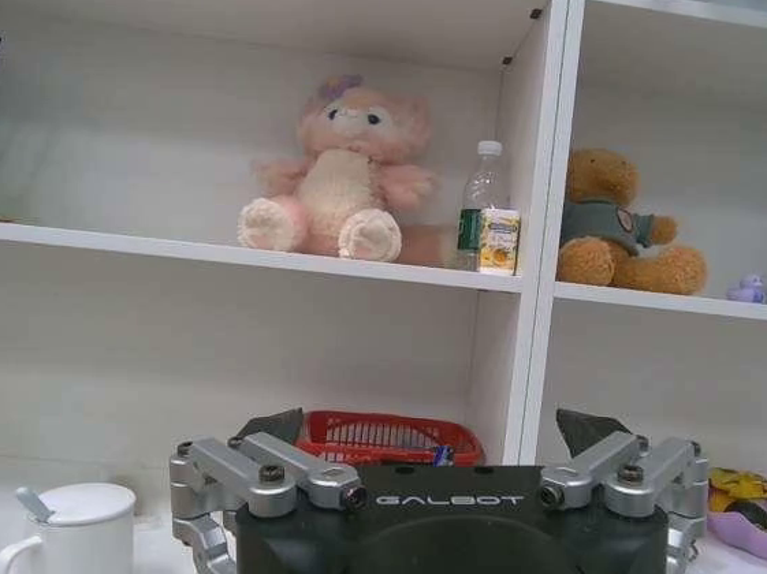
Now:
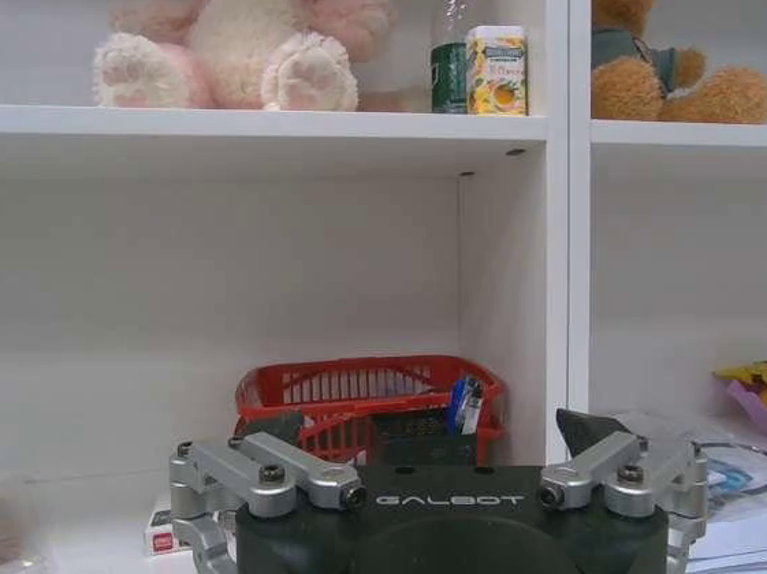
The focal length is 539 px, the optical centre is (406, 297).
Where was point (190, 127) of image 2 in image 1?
[292, 265]
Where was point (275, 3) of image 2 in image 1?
[358, 171]
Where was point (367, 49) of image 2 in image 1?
[416, 205]
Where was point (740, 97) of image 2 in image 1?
[680, 270]
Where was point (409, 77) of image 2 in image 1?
[448, 216]
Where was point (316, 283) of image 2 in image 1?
[362, 354]
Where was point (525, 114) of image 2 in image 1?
[513, 270]
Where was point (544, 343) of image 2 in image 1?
[506, 430]
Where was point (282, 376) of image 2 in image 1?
[327, 419]
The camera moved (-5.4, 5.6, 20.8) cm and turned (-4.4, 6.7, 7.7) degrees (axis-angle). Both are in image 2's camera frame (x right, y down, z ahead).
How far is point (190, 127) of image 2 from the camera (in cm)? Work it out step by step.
Match in image 1: (292, 265)
Lens distortion: small
With the camera's turn undone = (292, 265) rotated by (4.4, -6.7, -7.7) degrees = (217, 242)
Shift in y = 242 - 127 = 115 px
Pixels from centre = 242 - 297 = -55 px
Depth = (focal length * move down - pixels from centre * move ahead) / shift = (539 * 5.6 - (-55) * 20.8) / 115 = (3018.4 - (-1144)) / 115 = 4162.4 / 115 = 36.2 cm
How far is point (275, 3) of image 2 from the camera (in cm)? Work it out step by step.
Match in image 1: (358, 171)
Lens distortion: small
With the camera's turn undone = (358, 171) rotated by (4.4, -6.7, -7.7) degrees = (272, 136)
Shift in y = 136 - 3 = 133 px
Pixels from centre = 136 - 297 = -161 px
Depth = (focal length * move down - pixels from centre * move ahead) / shift = (539 * 5.6 - (-161) * 20.8) / 133 = (3018.4 - (-3348.8)) / 133 = 6367.2 / 133 = 47.9 cm
